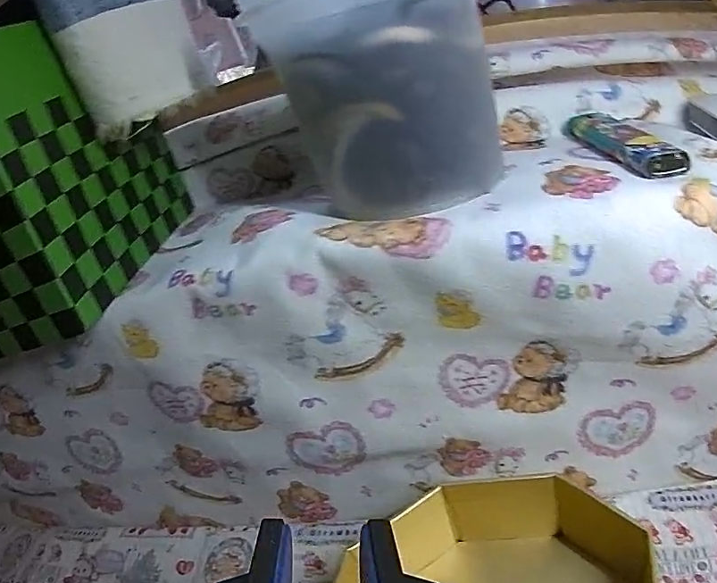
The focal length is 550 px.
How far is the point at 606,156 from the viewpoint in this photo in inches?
8.40

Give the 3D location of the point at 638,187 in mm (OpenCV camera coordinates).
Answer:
(100, -41, 178)

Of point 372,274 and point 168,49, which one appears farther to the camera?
point 168,49

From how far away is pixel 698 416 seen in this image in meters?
0.205

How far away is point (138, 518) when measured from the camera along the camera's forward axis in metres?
0.289

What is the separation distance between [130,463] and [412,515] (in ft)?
0.509

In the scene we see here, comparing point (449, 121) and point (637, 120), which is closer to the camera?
point (449, 121)

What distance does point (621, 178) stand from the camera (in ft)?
0.613

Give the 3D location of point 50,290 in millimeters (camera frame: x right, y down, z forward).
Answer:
(-118, -5, 189)

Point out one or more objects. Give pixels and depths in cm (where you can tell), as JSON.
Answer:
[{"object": "clear plastic tub", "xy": [380, 87]}, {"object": "lighter", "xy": [626, 143], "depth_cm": 19.8}]

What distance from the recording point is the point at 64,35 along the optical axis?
188 mm

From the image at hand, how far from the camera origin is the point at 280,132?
286 millimetres

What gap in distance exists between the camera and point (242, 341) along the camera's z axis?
0.716 ft

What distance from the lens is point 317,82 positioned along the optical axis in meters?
0.188

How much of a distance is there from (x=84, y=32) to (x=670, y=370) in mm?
273

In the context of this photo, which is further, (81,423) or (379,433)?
(81,423)

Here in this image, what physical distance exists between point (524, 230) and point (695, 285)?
0.221 ft

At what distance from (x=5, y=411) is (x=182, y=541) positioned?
0.126 m
